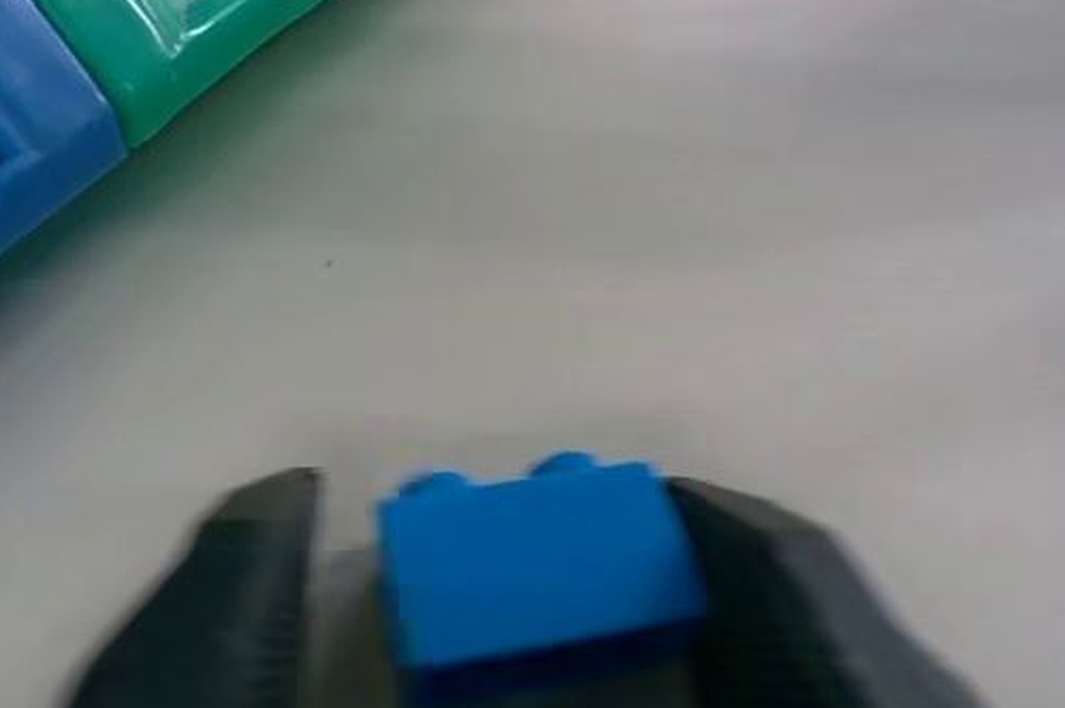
- the blue block seen at (549, 576) length (centimetres): 3.2
- the blue block seen at (549, 576) grasp width (centimetres): 2.2
